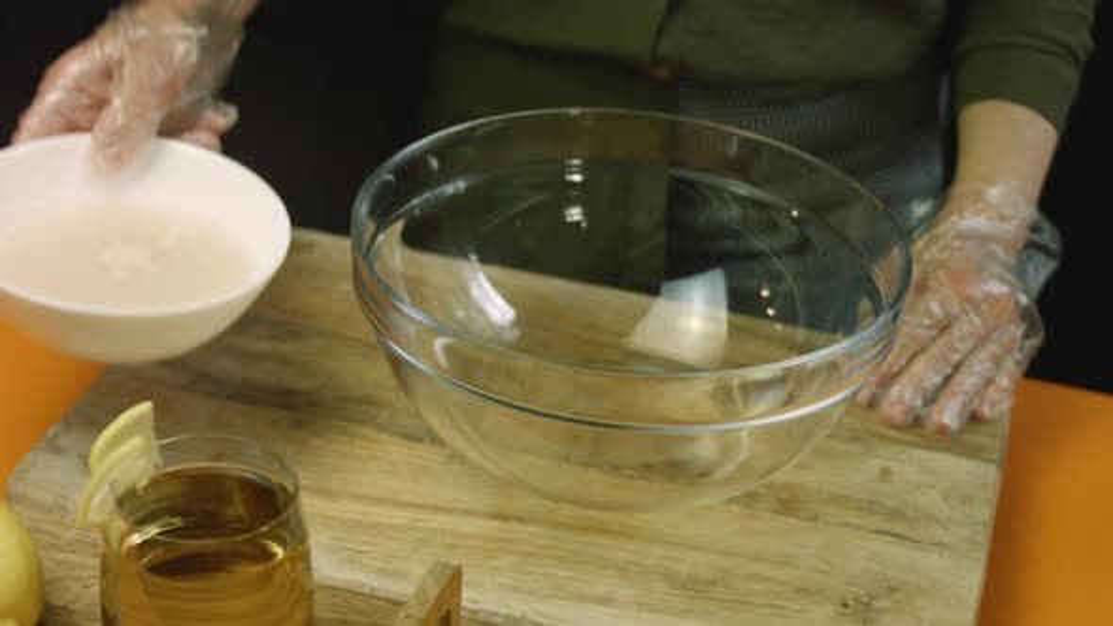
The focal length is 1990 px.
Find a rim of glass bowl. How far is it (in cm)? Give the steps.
Pixel: (725, 372)
Edge pixels: (351, 225), (895, 315)
Apparent size = sqrt((895 - 351)^2 + (315 - 225)^2) = 551 px
Physical size ≈ 24.9 cm
Depth = focal length * physical size / apparent size = 1990 * 24.9 / 551 = 89.9 cm
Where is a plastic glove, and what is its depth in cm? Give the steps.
Pixel: (963, 317)
Edge pixels: (930, 427), (1002, 185)
Apparent size = sqrt((1002 - 930)^2 + (427 - 185)^2) = 252 px
Physical size ≈ 14.5 cm
Depth = focal length * physical size / apparent size = 1990 * 14.5 / 252 = 114.5 cm
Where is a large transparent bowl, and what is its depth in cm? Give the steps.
Pixel: (625, 298)
Edge pixels: (353, 264), (893, 329)
Apparent size = sqrt((893 - 353)^2 + (329 - 264)^2) = 544 px
Physical size ≈ 29.2 cm
Depth = focal length * physical size / apparent size = 1990 * 29.2 / 544 = 106.8 cm
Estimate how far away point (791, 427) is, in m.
0.910
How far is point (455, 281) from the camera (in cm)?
108.1
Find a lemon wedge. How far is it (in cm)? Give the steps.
Pixel: (119, 462)
Edge pixels: (83, 525), (151, 404)
Apparent size = sqrt((151 - 83)^2 + (525 - 404)^2) = 139 px
Physical size ≈ 5.7 cm
Depth = focal length * physical size / apparent size = 1990 * 5.7 / 139 = 81.6 cm
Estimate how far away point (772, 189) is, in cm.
107.7
